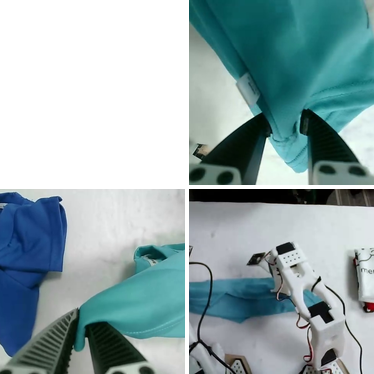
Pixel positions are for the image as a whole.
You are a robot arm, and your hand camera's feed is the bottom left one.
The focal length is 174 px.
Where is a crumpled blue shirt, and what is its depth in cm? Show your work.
Position in the image: (13, 258)
Edges: (9, 354), (23, 197)
Span in pixels = sqrt((23 - 9)^2 + (354 - 197)^2) = 158 px
True span: about 23.2 cm
Distance = focal length * true span / span in pixels = 174 * 23.2 / 158 = 25.5 cm
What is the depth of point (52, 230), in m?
0.241
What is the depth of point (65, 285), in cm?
26.0
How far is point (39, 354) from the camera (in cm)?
8.5
